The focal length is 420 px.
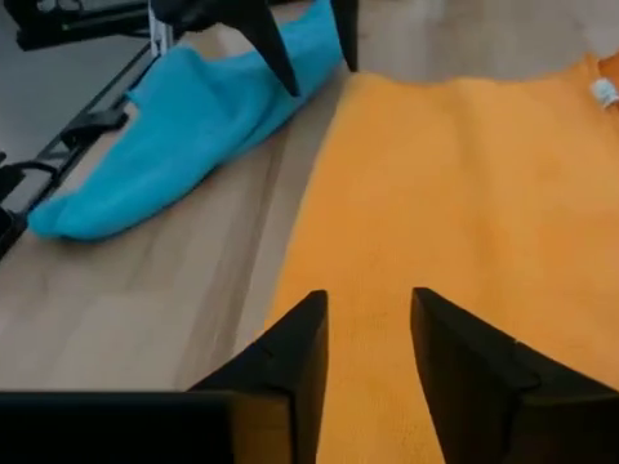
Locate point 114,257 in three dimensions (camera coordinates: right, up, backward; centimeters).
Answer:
(-12.0, -1.6, -26.3)

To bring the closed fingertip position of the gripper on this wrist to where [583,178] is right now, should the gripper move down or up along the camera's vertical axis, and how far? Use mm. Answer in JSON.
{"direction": "up", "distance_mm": 49}

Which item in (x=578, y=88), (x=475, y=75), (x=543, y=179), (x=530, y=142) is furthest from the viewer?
(x=475, y=75)

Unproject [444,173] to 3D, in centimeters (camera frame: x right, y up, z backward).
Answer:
(8.1, 3.5, -24.9)

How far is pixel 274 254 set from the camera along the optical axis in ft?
0.767

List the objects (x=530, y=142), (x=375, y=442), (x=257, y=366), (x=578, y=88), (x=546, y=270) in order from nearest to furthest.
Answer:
(x=257, y=366) < (x=375, y=442) < (x=546, y=270) < (x=530, y=142) < (x=578, y=88)

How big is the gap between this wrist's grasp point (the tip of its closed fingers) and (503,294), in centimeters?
10.4

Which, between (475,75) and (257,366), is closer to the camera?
(257,366)

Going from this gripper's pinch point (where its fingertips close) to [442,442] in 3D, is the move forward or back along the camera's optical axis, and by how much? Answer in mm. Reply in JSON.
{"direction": "back", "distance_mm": 25}

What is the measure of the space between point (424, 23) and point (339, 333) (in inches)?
13.87

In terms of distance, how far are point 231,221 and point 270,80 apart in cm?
12.2

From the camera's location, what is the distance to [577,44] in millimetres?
321

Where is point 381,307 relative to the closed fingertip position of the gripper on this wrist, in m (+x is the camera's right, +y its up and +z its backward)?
(0.018, -0.016, -0.085)

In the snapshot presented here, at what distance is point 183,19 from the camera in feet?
0.996

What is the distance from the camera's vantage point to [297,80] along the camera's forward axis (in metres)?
0.325

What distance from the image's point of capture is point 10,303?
9.99 inches

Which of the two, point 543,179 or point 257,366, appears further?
point 543,179

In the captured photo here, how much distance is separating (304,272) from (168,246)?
9.3 cm

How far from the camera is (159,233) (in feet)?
0.883

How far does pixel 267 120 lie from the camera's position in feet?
1.038

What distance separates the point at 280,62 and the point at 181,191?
112 millimetres

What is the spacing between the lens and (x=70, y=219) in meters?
0.267

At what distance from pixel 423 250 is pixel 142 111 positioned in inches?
9.88

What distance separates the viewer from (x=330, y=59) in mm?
341

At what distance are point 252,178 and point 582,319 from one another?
208mm

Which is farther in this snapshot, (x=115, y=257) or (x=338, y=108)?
(x=338, y=108)

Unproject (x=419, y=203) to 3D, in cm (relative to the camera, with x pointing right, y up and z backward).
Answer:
(6.3, 1.6, -23.6)
